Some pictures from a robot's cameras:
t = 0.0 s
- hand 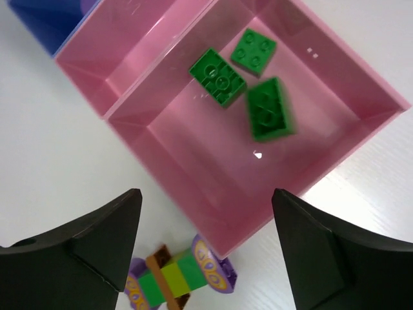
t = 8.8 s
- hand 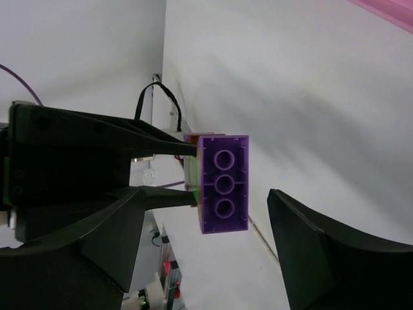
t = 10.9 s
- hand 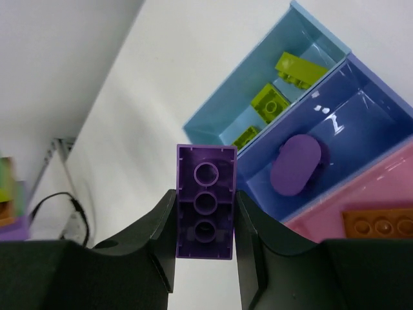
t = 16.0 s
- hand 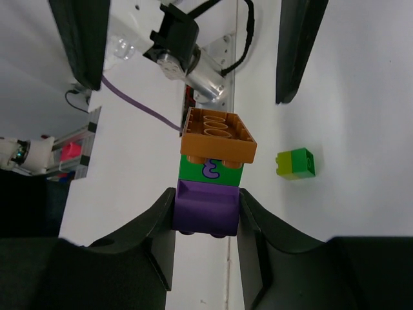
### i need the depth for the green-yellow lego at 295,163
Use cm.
32.4

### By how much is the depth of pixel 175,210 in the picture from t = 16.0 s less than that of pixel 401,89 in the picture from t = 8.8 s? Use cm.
8.5

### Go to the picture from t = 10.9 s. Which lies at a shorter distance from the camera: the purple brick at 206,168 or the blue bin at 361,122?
purple brick

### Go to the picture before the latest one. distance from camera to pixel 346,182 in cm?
18.9

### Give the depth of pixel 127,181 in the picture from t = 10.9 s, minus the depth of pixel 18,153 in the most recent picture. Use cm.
-42.0

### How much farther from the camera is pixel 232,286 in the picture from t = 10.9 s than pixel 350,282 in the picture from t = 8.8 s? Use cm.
25.6

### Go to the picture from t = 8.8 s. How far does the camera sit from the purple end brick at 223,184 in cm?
16.4

